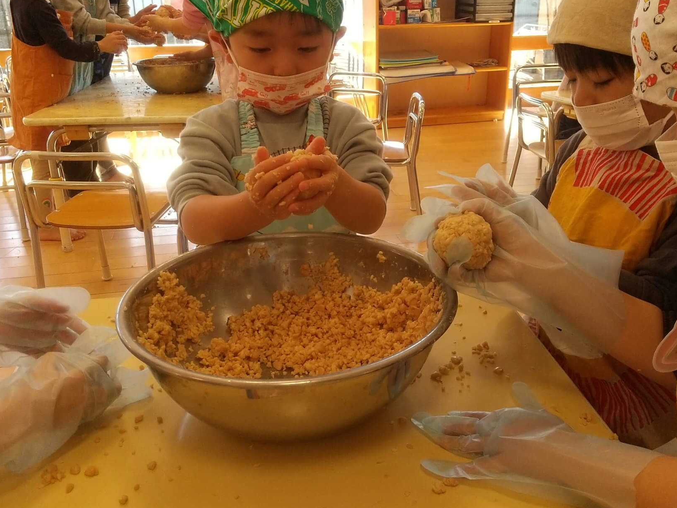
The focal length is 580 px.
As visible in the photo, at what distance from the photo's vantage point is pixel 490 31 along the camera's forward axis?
5517 millimetres

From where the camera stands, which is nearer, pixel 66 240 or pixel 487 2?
pixel 66 240

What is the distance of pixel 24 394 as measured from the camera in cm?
75

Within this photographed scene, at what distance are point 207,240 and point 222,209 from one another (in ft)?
0.23

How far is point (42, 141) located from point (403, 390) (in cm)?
275

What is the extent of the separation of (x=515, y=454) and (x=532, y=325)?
45 centimetres

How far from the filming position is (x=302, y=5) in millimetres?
1013

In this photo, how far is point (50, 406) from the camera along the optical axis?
29.5 inches

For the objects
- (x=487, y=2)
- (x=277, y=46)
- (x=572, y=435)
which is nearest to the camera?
(x=572, y=435)

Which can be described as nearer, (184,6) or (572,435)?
(572,435)

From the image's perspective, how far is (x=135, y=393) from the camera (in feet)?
2.80

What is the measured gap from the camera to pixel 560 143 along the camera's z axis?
3.28 meters

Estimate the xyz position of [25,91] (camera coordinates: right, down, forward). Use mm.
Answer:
(-1517, -790, 2848)

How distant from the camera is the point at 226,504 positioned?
67 centimetres

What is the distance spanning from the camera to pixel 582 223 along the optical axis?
1.02 m

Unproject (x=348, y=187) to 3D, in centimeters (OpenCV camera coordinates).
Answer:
(2, -12, 104)

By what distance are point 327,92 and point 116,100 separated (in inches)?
72.8

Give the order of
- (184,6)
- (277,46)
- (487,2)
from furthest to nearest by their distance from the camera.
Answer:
1. (487,2)
2. (184,6)
3. (277,46)

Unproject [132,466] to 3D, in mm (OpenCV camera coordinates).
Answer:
(-255, 264, 734)

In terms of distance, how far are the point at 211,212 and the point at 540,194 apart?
0.69m

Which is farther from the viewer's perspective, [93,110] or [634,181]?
[93,110]

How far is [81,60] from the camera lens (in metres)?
2.78

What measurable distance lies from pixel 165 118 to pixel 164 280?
5.34 ft
